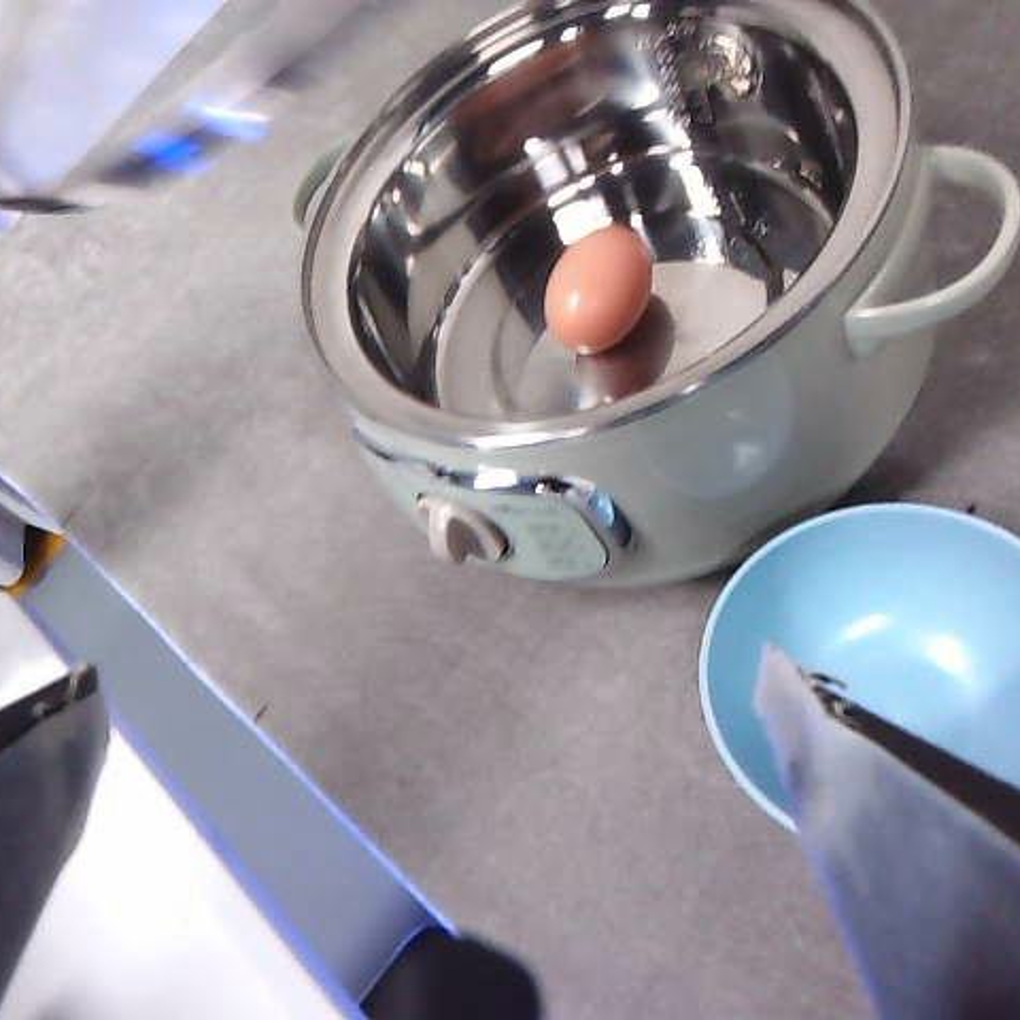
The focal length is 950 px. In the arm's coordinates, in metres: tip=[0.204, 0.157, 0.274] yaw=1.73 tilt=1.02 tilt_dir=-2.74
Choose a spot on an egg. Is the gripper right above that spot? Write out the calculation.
Egg: pixel (598, 287)
Going straight down, the gripper lands at: (719, 984)
Error right in the image ≈ 0.003 m
Error up in the image ≈ 0.253 m
Image right, in the arm's axes = (cos(yaw), sin(yaw)) = (cos(1.73), sin(1.73)) = (-0.159, 0.987)
Image up, in the arm's axes = (-sin(yaw), cos(yaw)) = (-0.987, -0.159)
Move = error right × image right + error up × image up = 0.003 × (-0.159, 0.987) + 0.253 × (-0.987, -0.159) = (-0.250, -0.037) m
Goal = tip + move = (0.204, 0.157) + (-0.250, -0.037) = (-0.046, 0.120) m
Length of the move = √((-0.250)² + (-0.037)²) = 0.253 m
Lined up (within 0.02 m)? 0.253 ≥ 0.02, so no
